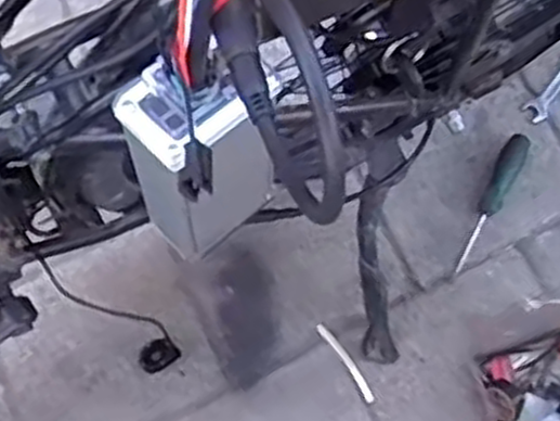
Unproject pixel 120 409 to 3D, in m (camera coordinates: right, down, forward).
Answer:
(-0.185, 0.234, 1.029)

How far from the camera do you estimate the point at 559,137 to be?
1.033 metres

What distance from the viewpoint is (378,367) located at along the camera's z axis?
98.5 centimetres

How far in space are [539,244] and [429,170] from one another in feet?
0.541

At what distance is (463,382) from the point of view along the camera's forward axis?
3.121ft

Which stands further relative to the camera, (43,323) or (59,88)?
(43,323)

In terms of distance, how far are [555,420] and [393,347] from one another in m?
0.203

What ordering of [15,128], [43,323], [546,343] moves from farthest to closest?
[43,323] → [546,343] → [15,128]

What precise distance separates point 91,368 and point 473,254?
1.572ft

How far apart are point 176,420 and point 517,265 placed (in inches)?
17.43

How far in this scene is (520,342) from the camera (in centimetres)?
95.0

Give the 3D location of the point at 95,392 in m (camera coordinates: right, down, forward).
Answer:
(-0.216, 0.216, 1.043)

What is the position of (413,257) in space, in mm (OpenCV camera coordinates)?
(162, 57, 1023)

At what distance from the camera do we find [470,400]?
0.944 m

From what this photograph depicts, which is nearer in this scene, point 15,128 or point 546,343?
point 15,128

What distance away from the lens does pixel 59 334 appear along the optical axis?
107.8 centimetres

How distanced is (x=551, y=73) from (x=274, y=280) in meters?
0.439

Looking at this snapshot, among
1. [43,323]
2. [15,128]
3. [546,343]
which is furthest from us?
[43,323]

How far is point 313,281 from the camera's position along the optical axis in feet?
3.444

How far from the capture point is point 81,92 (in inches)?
21.67

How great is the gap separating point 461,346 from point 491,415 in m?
0.084

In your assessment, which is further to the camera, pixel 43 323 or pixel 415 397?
pixel 43 323

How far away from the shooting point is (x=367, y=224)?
87.3cm
